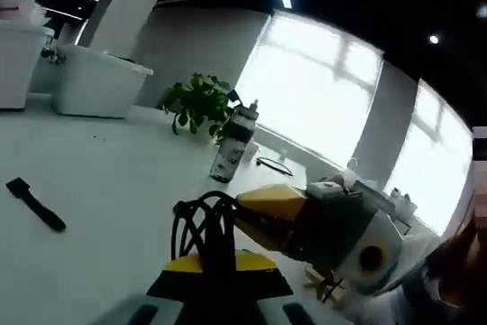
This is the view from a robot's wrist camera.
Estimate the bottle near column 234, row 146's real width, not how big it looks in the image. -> about 7.1 cm
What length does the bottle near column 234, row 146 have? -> about 22.7 cm
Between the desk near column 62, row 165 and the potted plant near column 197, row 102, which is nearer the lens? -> the desk
